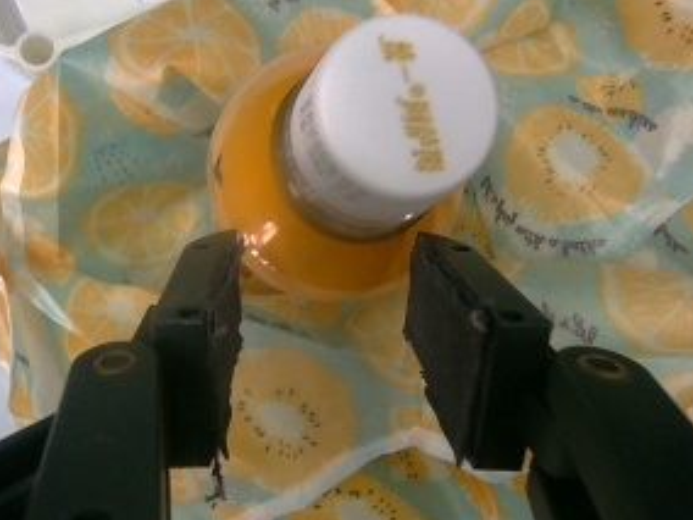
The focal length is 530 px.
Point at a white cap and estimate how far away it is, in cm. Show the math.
Position in the image: (396, 106)
Endpoints: (330, 48), (439, 199)
Apparent span = sqrt((439 - 330)**2 + (199 - 48)**2) = 186 px
Real span ~ 2.8 cm
Distance = focal length * real span / apparent span = 530 * 2.8 / 186 = 8.0 cm
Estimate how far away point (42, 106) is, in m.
0.18
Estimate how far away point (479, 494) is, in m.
0.18
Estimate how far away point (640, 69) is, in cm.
19.4
